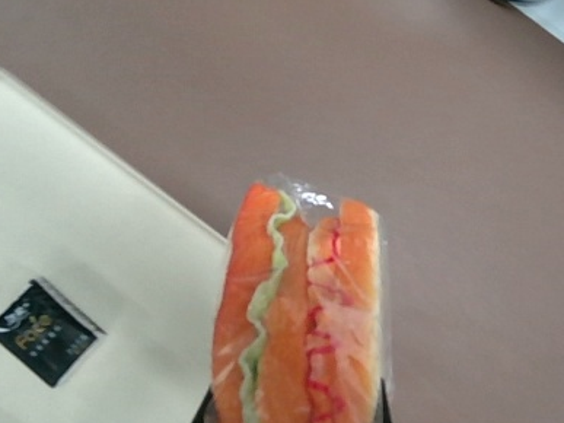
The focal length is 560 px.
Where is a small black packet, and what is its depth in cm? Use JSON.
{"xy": [47, 333], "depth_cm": 43.9}
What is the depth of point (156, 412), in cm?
47.2
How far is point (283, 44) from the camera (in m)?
0.505
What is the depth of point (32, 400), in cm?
46.3
